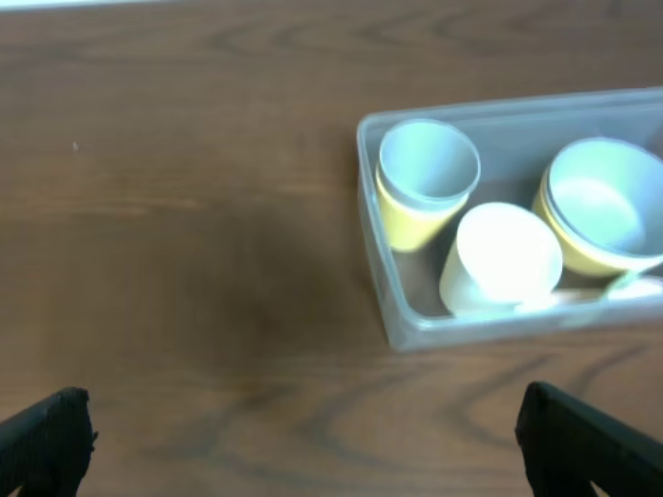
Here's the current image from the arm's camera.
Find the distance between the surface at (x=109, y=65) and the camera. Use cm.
52.4 cm
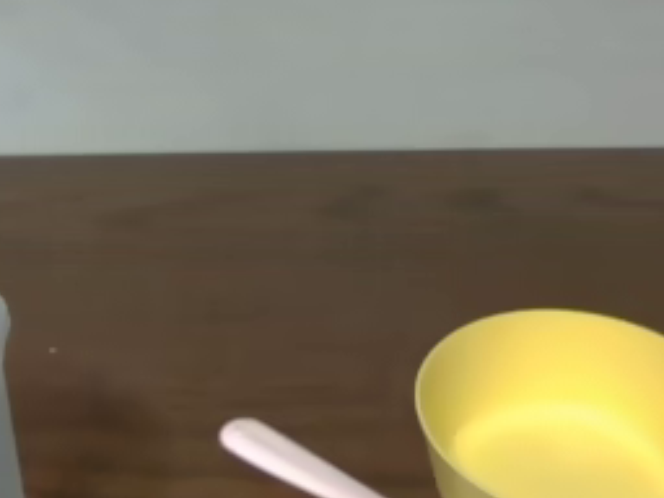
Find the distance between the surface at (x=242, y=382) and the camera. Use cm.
39.2 cm
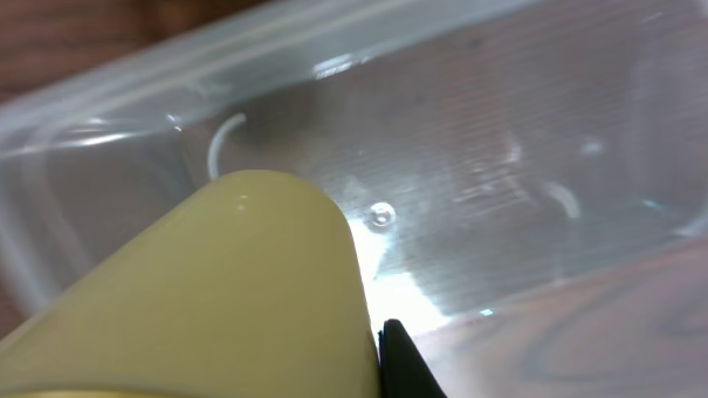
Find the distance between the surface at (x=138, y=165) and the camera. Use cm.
18.8 cm
